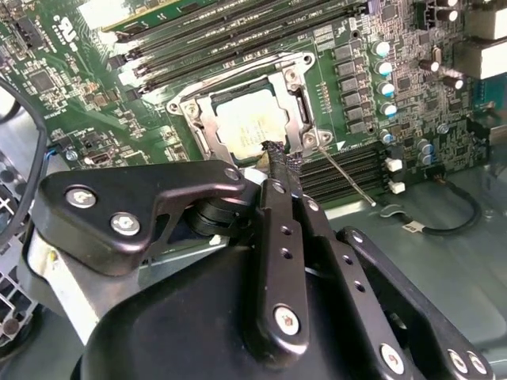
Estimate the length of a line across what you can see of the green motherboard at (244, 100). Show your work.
Actual size ≈ 30.1 cm
Edge pixels: (31, 100), (471, 100)
Size in pixels = 471 - 31 = 440 px
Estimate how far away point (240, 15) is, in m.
0.183
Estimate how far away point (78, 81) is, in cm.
20.5
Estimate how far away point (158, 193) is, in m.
0.086
